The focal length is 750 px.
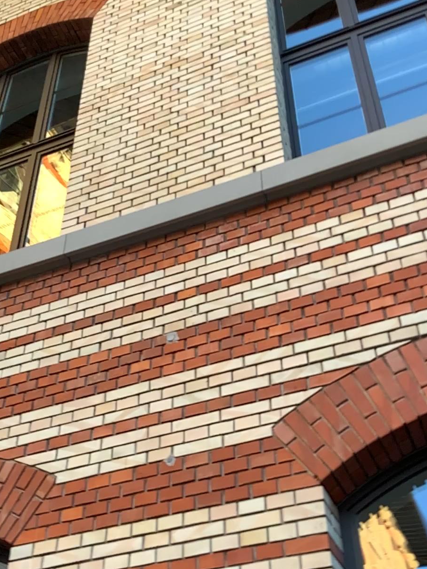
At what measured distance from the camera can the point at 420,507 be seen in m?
3.93

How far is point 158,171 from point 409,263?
6.41 ft

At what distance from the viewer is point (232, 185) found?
448 centimetres

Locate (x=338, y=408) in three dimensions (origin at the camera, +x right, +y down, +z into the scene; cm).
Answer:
(56, 56, 333)

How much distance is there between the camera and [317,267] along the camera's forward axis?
392 centimetres

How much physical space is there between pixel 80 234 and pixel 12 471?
5.40 feet

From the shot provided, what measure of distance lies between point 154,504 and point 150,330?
105cm

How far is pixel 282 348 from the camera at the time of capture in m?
3.65

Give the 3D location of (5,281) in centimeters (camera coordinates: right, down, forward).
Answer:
(-134, -2, 486)

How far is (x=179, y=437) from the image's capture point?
355 centimetres

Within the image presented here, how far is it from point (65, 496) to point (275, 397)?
112 cm

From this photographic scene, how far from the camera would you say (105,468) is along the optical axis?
358 cm

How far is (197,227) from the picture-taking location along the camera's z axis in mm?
4487

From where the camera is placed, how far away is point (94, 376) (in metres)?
4.02

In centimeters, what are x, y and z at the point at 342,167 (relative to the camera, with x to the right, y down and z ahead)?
(73, -66, 429)

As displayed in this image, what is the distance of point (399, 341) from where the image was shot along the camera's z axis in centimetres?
344
